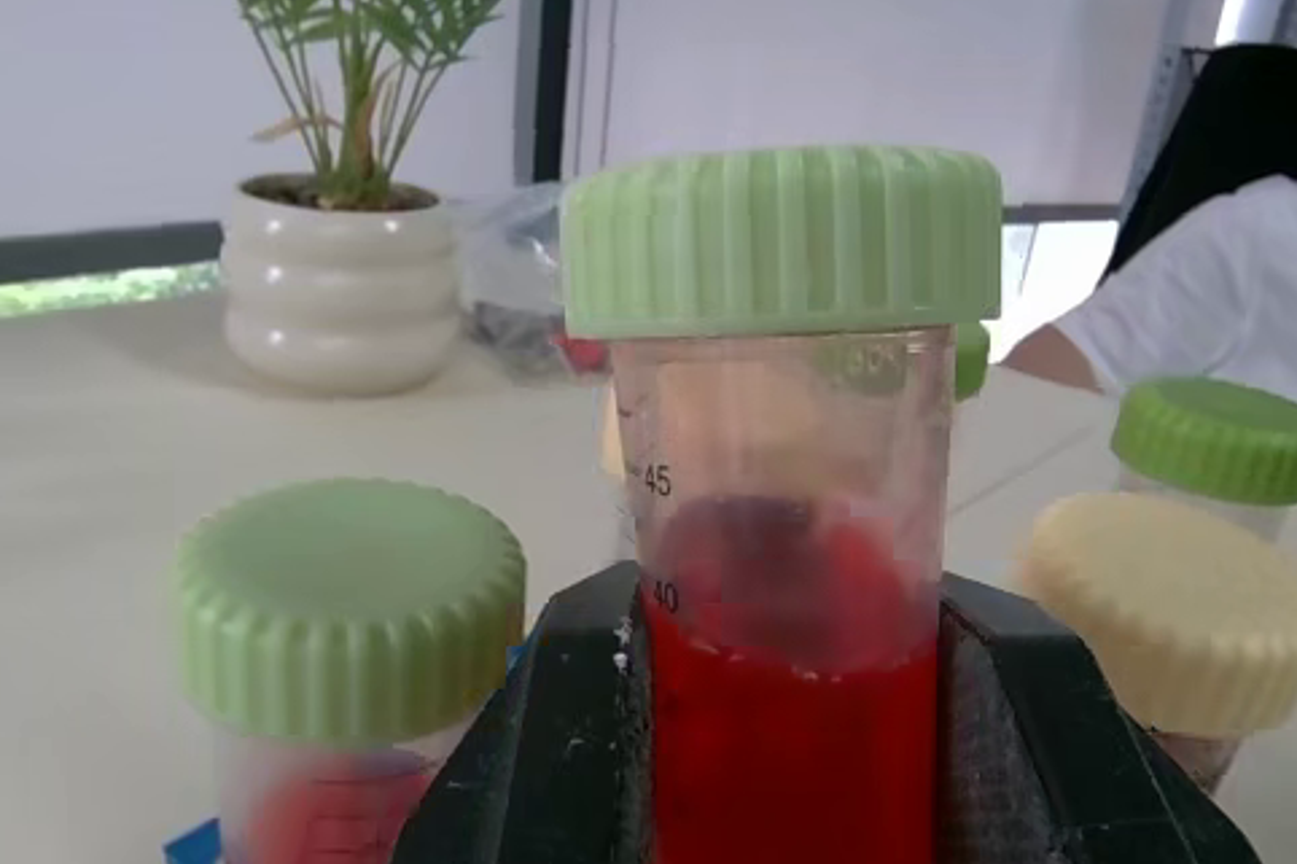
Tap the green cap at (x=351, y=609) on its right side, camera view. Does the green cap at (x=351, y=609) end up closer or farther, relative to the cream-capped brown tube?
farther
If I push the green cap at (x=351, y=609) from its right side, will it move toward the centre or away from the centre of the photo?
away from the centre
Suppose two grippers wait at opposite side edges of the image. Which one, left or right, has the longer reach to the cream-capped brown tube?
left
